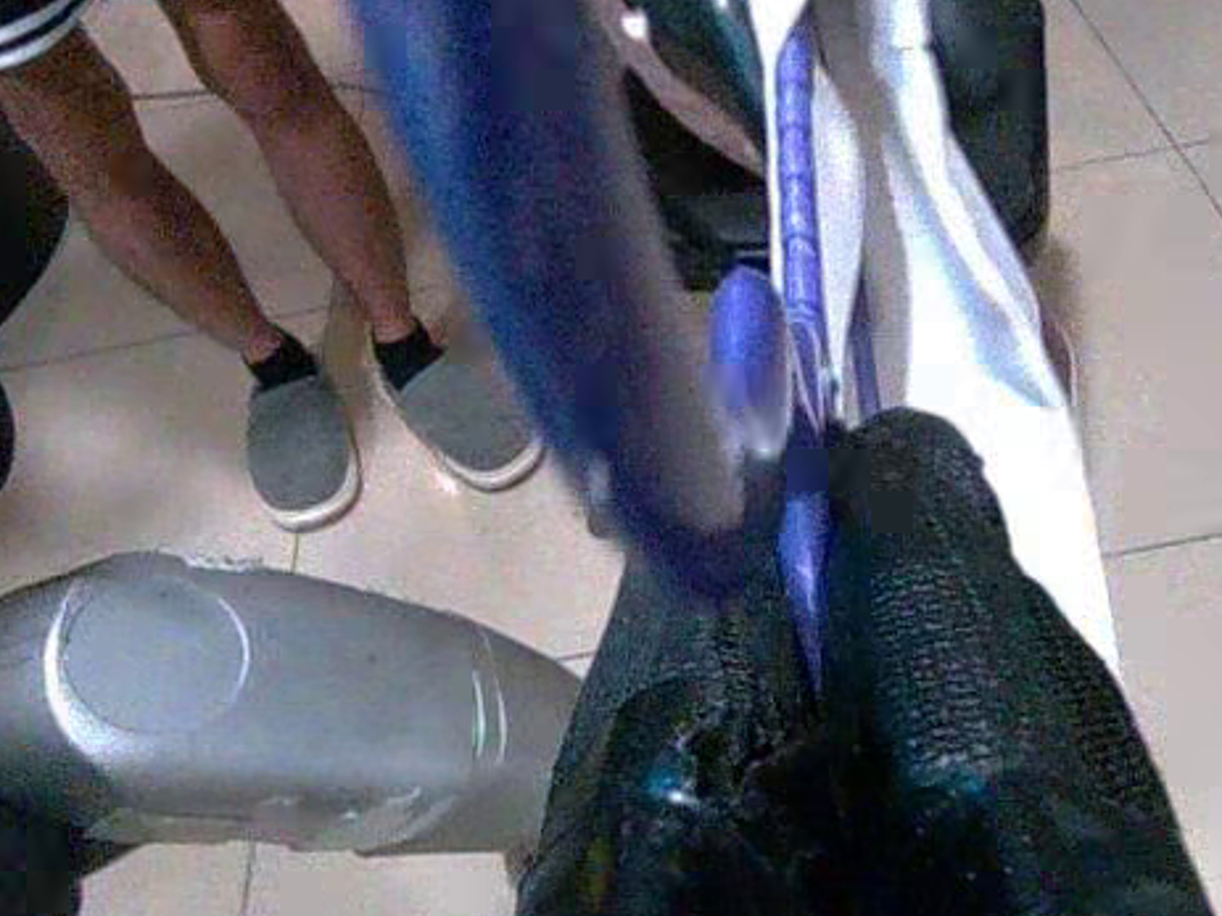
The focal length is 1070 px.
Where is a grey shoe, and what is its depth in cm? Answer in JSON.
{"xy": [302, 458], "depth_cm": 115.9}
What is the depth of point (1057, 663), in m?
0.062
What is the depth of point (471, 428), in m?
1.145
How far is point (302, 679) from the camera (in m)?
0.339
